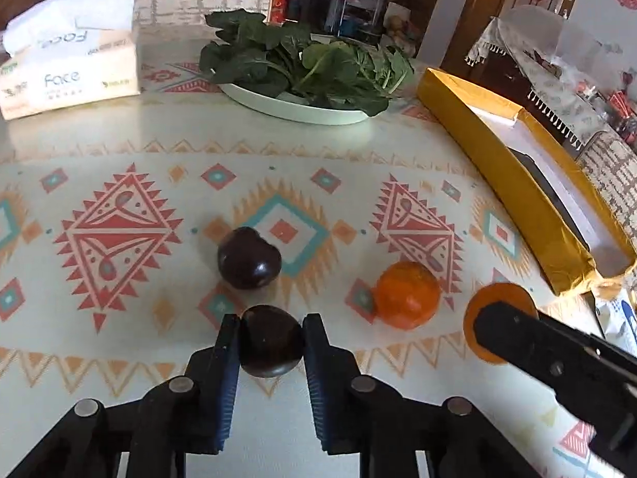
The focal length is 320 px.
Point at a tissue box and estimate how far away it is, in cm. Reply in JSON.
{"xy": [82, 66], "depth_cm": 20.0}
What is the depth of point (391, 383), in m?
0.128
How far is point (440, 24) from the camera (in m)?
2.047
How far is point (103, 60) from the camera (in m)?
0.204
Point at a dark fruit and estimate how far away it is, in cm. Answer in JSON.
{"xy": [272, 340], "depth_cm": 11.1}
